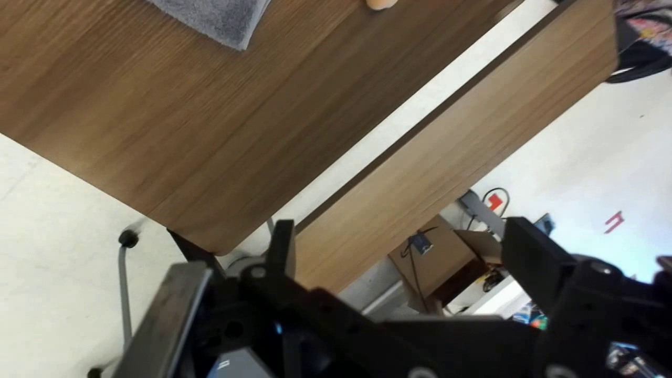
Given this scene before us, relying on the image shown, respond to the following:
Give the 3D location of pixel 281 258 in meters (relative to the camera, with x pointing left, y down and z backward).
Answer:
(0.018, 0.022, -0.125)

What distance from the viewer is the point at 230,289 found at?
11.9 cm

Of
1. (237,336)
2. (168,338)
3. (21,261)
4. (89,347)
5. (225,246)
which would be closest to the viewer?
(168,338)

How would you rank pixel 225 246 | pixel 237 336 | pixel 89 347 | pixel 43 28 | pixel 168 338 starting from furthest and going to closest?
pixel 89 347, pixel 225 246, pixel 43 28, pixel 237 336, pixel 168 338

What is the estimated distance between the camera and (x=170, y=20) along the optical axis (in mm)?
416

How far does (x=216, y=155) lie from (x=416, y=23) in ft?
1.047

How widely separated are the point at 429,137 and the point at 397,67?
0.395 feet

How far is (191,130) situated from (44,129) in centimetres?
15.5

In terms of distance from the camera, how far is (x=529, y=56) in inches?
18.12

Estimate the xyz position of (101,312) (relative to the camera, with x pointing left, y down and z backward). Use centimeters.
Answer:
(91.5, 47.9, -150.3)

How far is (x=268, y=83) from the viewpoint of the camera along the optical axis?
0.489 meters

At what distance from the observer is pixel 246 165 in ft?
1.776

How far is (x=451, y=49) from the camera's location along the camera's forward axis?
54.5 cm

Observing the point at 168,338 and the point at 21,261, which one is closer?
the point at 168,338

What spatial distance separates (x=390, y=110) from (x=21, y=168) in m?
1.144

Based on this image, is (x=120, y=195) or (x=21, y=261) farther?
(x=21, y=261)

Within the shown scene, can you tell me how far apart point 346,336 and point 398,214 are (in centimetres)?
46.7

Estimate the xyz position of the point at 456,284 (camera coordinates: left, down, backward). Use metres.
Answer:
(-0.493, 0.386, -1.576)

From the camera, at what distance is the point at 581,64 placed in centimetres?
49.1

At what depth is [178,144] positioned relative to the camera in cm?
49.4

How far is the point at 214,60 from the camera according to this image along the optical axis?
0.453 m

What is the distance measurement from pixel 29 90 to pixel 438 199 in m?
0.505

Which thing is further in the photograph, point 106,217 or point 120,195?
point 106,217
